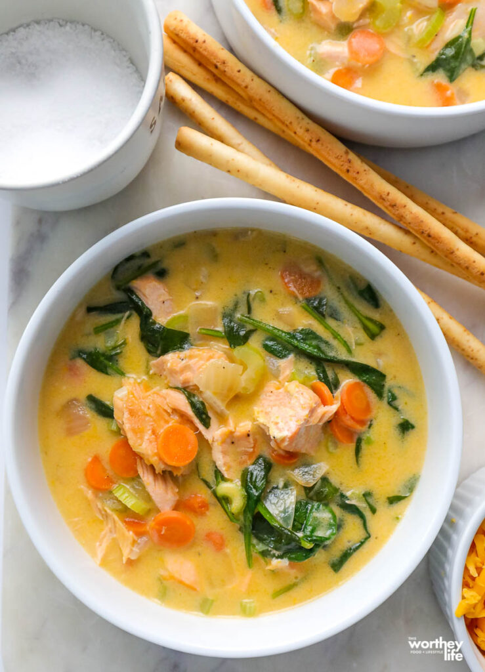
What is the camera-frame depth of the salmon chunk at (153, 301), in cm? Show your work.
Edge pixels: (141, 276), (170, 317)
Real size across the view ~ 2.1 cm
Size in the image = sqrt((170 - 141)**2 + (317 - 276)**2) = 50 px
Focal length ~ 1490 px
Depth = focal length * real size / size in the image = 1490 * 2.1 / 50 = 62.6 cm
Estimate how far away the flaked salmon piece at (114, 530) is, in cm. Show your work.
Edge pixels: (80, 486), (146, 543)
Real size across the view ~ 3.6 cm
Size in the image = sqrt((146 - 80)**2 + (543 - 486)**2) = 87 px
Depth = focal length * real size / size in the image = 1490 * 3.6 / 87 = 61.7 cm
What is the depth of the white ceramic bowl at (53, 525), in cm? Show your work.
Edge pixels: (2, 428), (461, 428)
Real size across the view ~ 18.5 cm
Size in the image = 461 - 2 = 459 px
Depth = focal length * real size / size in the image = 1490 * 18.5 / 459 = 60.1 cm
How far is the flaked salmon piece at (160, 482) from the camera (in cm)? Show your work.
Edge pixels: (138, 457), (171, 510)
Real size across the view ~ 2.5 cm
Size in the image = sqrt((171 - 138)**2 + (510 - 457)**2) = 62 px
Depth = focal length * real size / size in the image = 1490 * 2.5 / 62 = 60.1 cm
